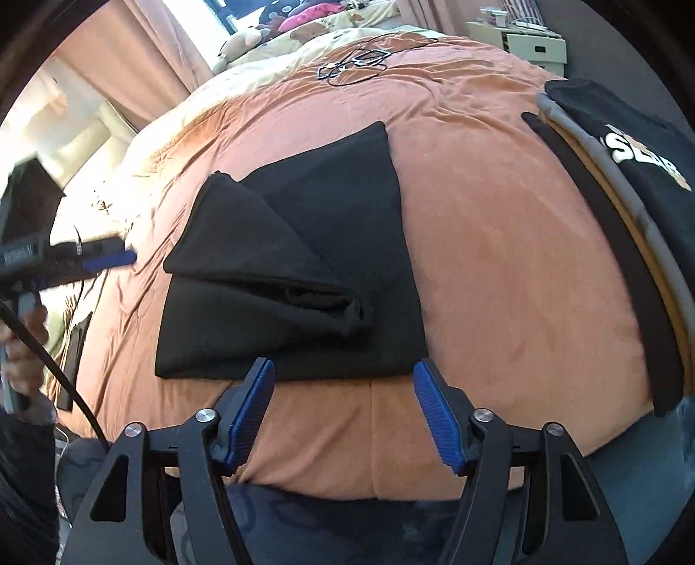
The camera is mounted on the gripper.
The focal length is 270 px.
The 3D distance between the spot at (469, 341) and the spot at (523, 255) comes to 0.111 m.
From the viewpoint of this photo, the spot at (523, 255) is 0.240 m away.
From the viewpoint of this photo, the spot at (469, 341) is 0.224 m away.
The spot at (561, 234) is at a depth of 0.226 m.
The depth of the spot at (413, 418) is 0.219 m.
The camera is separated from the spot at (458, 339) by 0.228 m.
